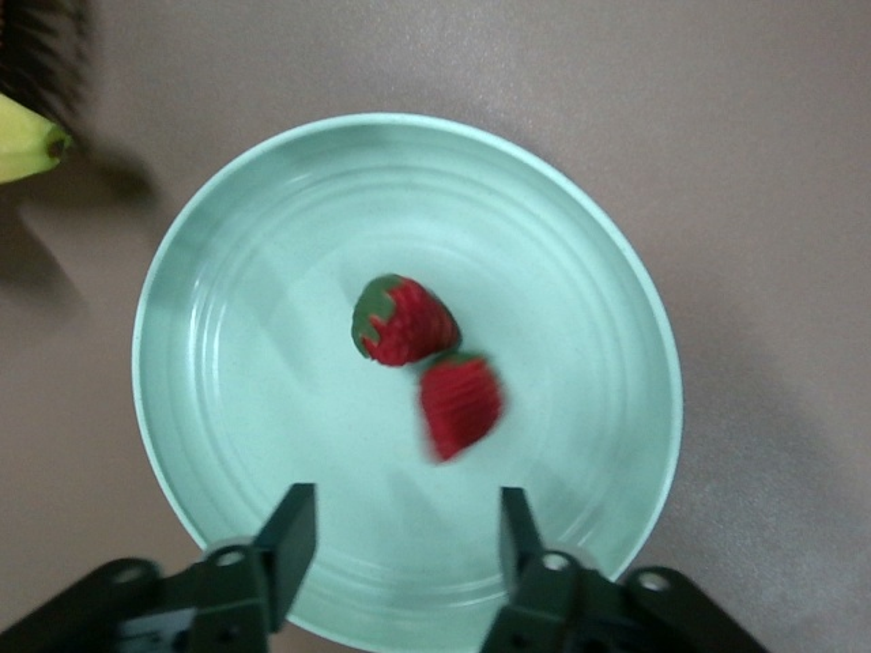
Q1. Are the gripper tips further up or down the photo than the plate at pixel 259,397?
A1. down

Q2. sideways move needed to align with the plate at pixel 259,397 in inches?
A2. 2.5 left

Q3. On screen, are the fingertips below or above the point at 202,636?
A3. above

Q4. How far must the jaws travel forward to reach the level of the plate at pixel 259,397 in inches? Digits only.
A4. 2.1

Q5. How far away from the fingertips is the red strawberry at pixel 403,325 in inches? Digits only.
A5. 2.6

